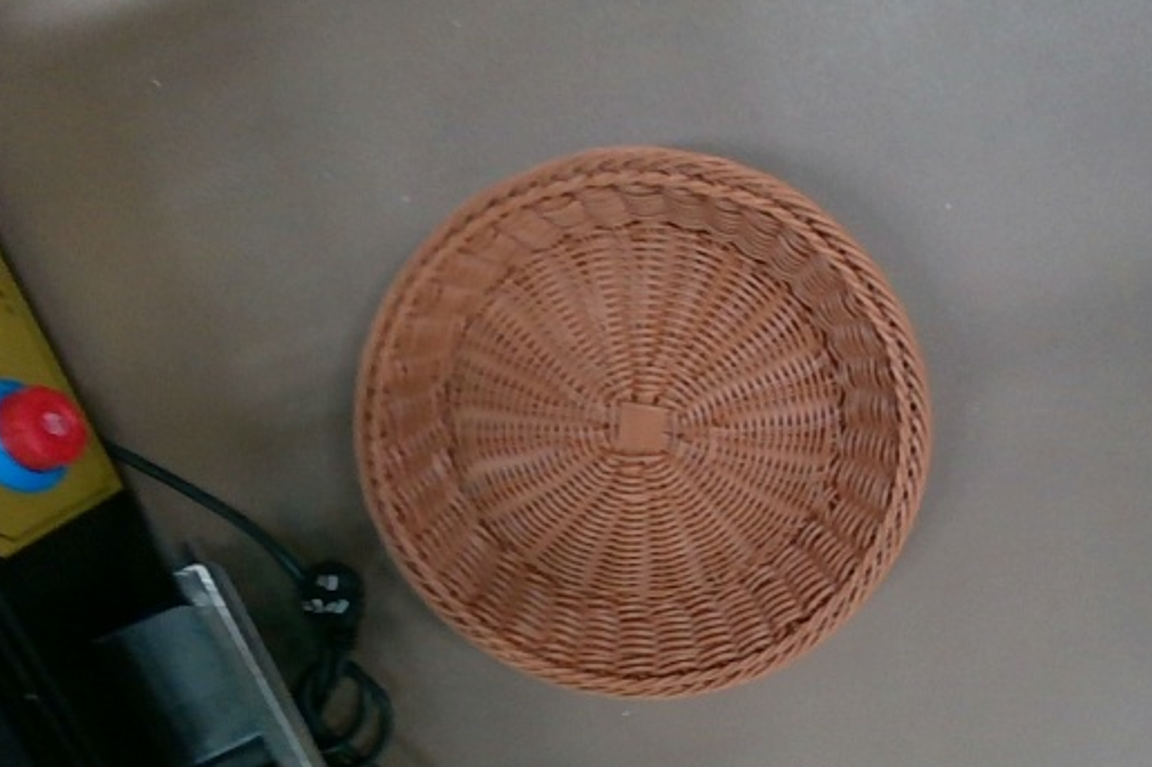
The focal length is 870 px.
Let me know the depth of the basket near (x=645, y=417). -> 19.0 in
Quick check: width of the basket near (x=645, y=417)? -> 11.5 in
